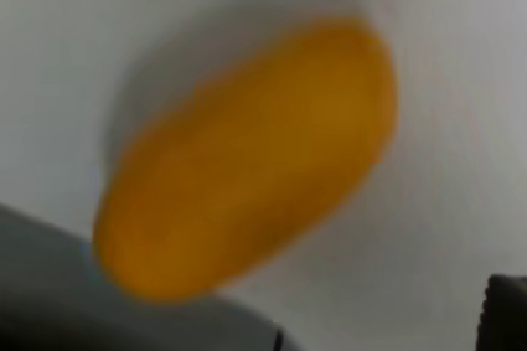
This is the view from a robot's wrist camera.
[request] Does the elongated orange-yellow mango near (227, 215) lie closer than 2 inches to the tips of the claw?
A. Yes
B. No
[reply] B. No
